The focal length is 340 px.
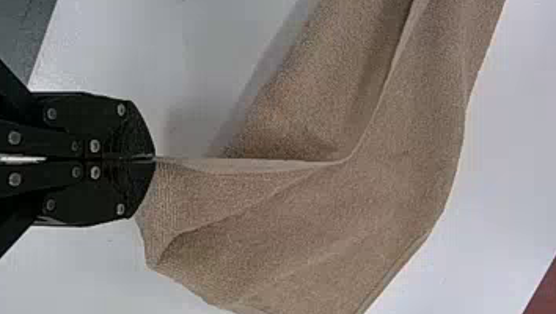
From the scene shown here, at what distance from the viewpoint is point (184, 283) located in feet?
0.91

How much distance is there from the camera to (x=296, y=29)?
0.27m

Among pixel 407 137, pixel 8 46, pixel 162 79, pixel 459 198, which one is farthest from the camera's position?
pixel 8 46

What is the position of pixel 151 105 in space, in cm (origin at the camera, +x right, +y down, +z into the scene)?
(-9.4, -3.8, 25.0)

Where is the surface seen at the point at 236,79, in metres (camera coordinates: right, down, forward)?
(-0.033, -0.061, 0.265)

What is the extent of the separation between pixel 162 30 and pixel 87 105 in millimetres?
117

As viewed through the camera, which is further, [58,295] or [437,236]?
[437,236]

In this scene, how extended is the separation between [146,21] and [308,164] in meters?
0.16

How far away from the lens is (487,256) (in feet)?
1.33

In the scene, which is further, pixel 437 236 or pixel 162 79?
pixel 437 236

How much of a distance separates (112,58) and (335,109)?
17.6 centimetres

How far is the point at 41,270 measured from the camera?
0.25 meters

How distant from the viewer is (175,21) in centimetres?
24.1

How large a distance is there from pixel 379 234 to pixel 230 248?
15.1 cm

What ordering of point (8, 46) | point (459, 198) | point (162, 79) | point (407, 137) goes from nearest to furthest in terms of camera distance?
point (162, 79) < point (407, 137) < point (459, 198) < point (8, 46)

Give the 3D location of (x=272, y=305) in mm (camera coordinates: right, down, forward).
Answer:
(-6, 141, 324)

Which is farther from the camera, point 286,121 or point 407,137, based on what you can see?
point 407,137

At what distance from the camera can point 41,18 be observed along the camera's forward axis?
86.2 cm

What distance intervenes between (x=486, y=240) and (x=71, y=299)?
16.79 inches

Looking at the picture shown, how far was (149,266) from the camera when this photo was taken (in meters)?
0.26

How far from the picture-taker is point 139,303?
0.28 m

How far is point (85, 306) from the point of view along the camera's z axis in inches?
10.69

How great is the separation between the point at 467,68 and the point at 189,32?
0.828 feet
